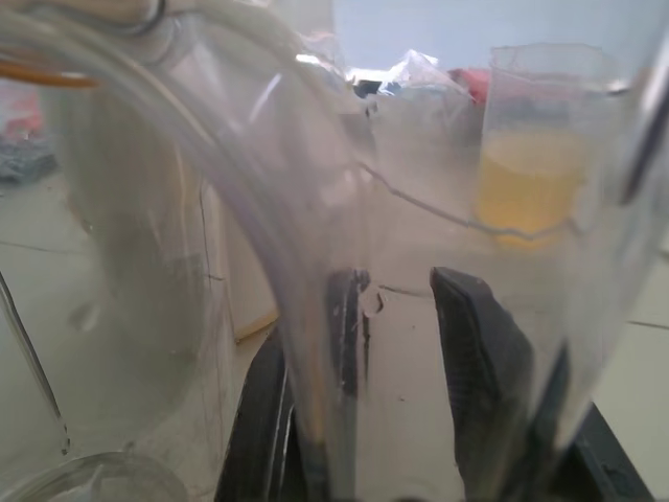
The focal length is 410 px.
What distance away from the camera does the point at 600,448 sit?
2.38 inches

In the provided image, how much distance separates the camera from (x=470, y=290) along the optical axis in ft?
0.264

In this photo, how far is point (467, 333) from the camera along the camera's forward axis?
0.072 meters

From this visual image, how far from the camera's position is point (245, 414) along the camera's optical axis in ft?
0.201

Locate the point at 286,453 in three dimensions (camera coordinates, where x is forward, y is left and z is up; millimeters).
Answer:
(62, 6, -31)

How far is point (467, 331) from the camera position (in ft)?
0.237

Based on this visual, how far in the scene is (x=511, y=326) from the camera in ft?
0.249

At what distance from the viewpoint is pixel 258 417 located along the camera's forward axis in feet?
0.201

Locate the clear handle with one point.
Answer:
(313, 315)

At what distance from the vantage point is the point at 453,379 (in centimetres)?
7.6

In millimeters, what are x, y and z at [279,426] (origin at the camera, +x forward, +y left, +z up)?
(63, 7, -27)
